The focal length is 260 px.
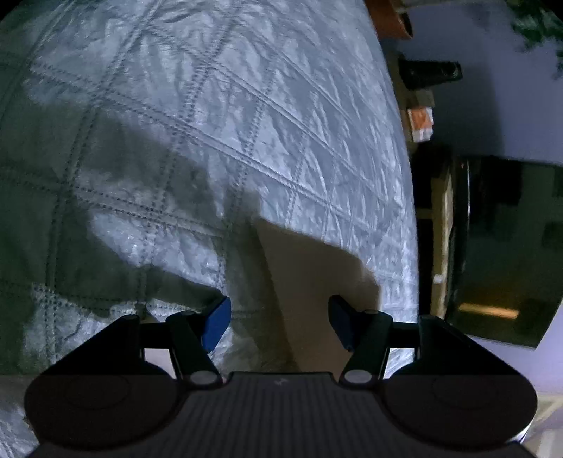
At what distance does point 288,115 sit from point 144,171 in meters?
0.119

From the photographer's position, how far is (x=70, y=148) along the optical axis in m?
0.086

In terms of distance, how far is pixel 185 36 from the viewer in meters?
0.115

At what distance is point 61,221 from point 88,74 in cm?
7.3

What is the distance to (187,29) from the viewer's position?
11.4 cm

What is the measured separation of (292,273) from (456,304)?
1438 mm

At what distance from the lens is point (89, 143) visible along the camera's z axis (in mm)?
93

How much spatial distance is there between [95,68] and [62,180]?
0.058 m

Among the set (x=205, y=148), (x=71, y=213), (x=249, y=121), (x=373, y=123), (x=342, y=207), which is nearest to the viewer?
(x=71, y=213)

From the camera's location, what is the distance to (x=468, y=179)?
0.818 m

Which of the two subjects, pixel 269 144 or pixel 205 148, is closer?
pixel 205 148

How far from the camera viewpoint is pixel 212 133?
143 mm

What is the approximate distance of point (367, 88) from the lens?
0.914 ft

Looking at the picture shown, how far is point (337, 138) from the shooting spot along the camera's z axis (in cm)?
23.8

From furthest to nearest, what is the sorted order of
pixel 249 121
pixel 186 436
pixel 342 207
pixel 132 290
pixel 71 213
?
pixel 342 207, pixel 249 121, pixel 132 290, pixel 71 213, pixel 186 436

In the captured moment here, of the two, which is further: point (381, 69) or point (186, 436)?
point (381, 69)

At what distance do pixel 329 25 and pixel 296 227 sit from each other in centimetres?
22.9

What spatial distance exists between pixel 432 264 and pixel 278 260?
1.080 metres

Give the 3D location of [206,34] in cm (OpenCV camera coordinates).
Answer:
(-4.7, -13.1, 12.5)

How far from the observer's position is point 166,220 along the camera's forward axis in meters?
0.130

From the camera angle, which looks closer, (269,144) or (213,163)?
(213,163)

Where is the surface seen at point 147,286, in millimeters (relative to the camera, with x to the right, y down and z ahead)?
(-70, 25, 125)

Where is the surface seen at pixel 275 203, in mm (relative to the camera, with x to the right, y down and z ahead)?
(-3, -26, 188)
